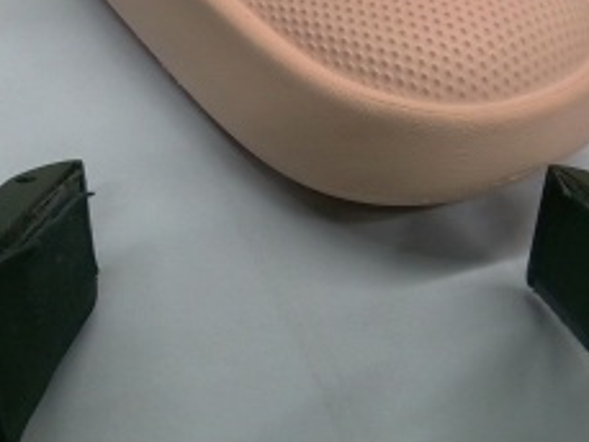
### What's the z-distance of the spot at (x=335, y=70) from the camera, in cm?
roughly 10.3 centimetres

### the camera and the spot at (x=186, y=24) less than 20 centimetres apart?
yes

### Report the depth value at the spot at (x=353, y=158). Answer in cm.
roughly 10.5 centimetres

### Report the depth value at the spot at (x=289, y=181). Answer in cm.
roughly 12.9 centimetres

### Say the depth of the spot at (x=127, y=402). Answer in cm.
roughly 10.0 centimetres

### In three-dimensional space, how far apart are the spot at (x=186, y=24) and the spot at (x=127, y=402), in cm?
roughly 7.7 centimetres

